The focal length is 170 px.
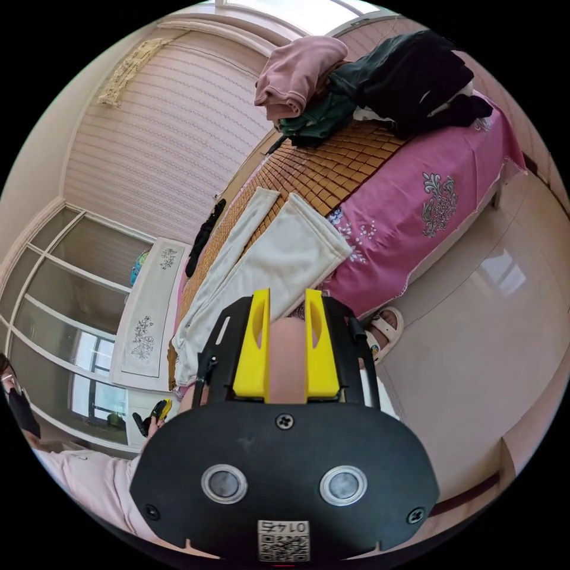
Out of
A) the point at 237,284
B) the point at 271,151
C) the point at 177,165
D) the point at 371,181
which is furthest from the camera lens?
the point at 177,165

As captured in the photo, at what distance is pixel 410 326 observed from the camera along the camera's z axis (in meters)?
0.487

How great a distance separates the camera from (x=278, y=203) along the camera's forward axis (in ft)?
1.403

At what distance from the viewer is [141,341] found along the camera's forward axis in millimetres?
976

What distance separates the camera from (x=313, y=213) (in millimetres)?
289

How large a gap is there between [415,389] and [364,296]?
460 millimetres

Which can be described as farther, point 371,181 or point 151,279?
point 151,279

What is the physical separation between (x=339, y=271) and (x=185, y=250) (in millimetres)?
2041

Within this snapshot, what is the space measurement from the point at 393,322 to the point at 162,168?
2185 mm

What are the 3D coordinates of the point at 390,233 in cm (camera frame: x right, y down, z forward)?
(15.6, -8.6, 21.3)

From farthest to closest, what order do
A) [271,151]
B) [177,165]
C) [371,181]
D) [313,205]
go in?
[177,165] → [271,151] → [313,205] → [371,181]

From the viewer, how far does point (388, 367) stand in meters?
0.504

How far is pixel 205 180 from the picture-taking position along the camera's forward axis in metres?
1.372

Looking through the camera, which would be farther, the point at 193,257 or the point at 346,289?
the point at 193,257

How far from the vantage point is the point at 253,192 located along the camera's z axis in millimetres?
648

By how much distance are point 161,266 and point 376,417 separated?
1.985 metres

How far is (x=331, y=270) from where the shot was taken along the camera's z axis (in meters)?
0.234

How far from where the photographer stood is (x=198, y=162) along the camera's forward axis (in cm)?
121.5

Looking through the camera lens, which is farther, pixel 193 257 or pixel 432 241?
pixel 193 257

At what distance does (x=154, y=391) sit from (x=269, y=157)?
171.9 centimetres

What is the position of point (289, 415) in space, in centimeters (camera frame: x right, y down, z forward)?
(0.1, 4.1, 4.6)

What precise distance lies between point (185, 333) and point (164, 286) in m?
1.028

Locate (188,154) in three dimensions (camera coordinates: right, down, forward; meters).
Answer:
(-0.943, -1.316, 1.110)
